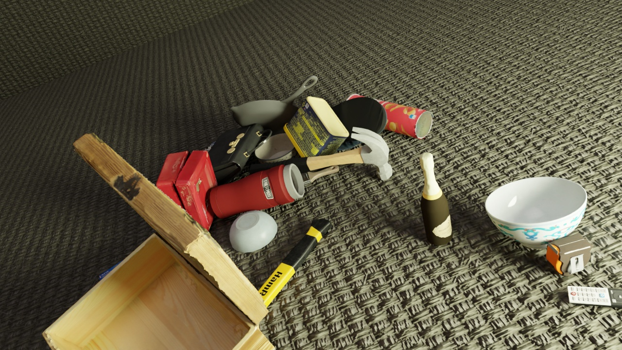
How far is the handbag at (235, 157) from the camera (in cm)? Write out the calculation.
Endpoints: (262, 126), (217, 181)
True size ≈ 18.1 cm
Size in pixels = √((262 − 217)² + (181 − 126)²) = 71 px
Focal length ≈ 450 px
Depth = focal length × true size / size in pixels = 450 × 18.1 / 71 = 114.7 cm
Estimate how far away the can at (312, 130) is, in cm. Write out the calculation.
Endpoints: (300, 107), (334, 153)
True size ≈ 13.7 cm
Size in pixels = √((334 − 300)² + (153 − 107)²) = 57 px
Depth = focal length × true size / size in pixels = 450 × 13.7 / 57 = 108.2 cm
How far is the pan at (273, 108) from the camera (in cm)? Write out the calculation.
Endpoints: (232, 114), (317, 81)
True size ≈ 23.2 cm
Size in pixels = √((317 − 232)² + (114 − 81)²) = 91 px
Depth = focal length × true size / size in pixels = 450 × 23.2 / 91 = 114.7 cm
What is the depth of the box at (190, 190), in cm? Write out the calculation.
Endpoints: (206, 150), (206, 229)
True size ≈ 17.7 cm
Size in pixels = 229 − 150 = 79 px
Depth = focal length × true size / size in pixels = 450 × 17.7 / 79 = 100.8 cm
